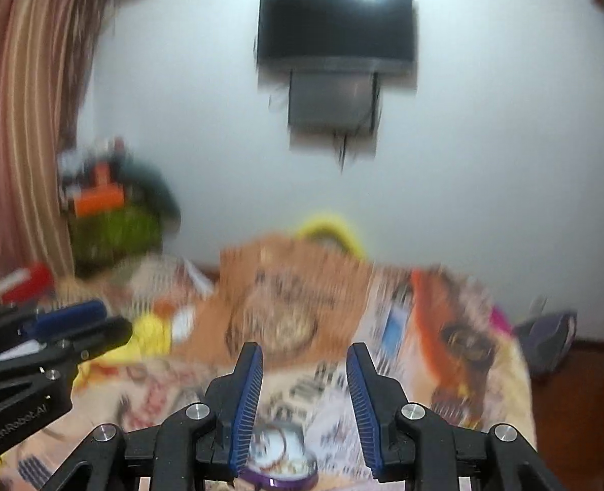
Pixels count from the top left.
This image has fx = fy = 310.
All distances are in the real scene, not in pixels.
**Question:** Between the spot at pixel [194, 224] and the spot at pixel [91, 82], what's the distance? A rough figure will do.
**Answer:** about 5 feet

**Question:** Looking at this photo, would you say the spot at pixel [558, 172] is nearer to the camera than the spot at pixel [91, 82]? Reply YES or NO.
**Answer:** YES

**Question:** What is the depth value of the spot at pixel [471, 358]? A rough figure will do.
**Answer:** about 2 feet

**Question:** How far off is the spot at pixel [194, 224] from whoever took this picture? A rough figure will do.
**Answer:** about 6 feet

